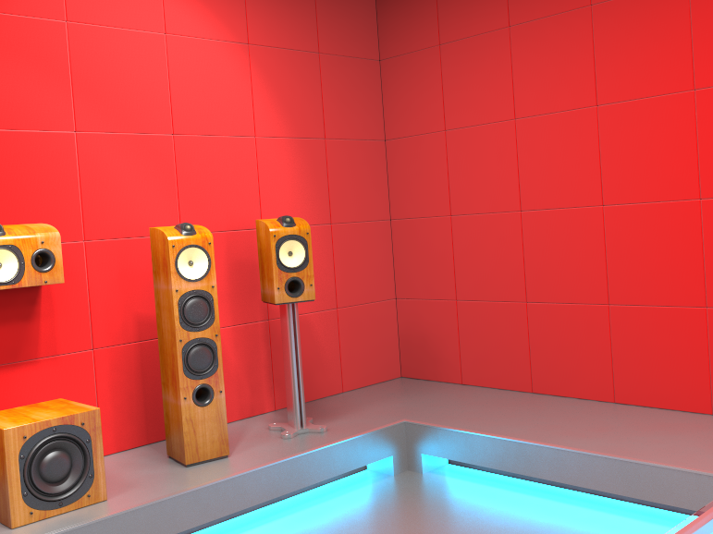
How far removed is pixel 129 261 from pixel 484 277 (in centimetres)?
194

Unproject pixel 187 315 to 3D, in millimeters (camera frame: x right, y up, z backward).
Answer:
(-726, -208, -3564)

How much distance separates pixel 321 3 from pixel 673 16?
6.63 ft

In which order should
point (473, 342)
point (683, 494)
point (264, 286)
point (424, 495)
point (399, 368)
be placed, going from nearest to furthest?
point (683, 494) → point (424, 495) → point (264, 286) → point (473, 342) → point (399, 368)

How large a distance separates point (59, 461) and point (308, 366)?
5.93 feet

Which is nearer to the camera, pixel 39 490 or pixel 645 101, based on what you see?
pixel 39 490

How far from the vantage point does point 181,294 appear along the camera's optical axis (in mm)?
3553

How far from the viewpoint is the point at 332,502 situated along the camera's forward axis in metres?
3.73

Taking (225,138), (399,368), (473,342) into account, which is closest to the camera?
(225,138)

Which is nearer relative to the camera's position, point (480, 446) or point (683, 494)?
point (683, 494)

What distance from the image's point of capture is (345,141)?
4899 millimetres

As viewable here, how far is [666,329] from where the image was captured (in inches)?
152

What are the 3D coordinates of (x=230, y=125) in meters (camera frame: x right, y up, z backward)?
(-0.66, 0.75, -4.34)

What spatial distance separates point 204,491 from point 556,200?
89.5 inches

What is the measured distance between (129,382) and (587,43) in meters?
2.78

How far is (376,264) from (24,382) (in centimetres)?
219

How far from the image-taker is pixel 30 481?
119 inches

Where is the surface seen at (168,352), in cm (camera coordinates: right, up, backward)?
(-82, -37, -363)

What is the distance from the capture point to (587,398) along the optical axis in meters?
4.23

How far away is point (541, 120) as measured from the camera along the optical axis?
14.0ft

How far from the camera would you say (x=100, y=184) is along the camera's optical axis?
3853 millimetres

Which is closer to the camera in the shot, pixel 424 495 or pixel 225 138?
pixel 424 495

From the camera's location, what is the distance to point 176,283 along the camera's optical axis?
3.54 meters
